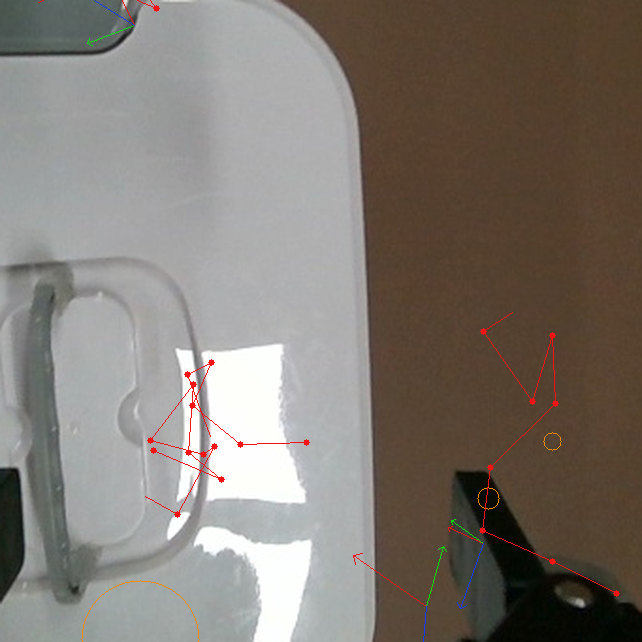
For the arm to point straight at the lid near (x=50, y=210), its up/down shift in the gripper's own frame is 6.3 cm up.
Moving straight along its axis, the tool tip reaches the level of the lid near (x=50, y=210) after 10.8 cm.
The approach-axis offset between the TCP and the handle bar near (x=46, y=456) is 10.4 cm.
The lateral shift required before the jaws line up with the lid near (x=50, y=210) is 7.5 cm to the left.
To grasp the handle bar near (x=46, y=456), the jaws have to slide left.
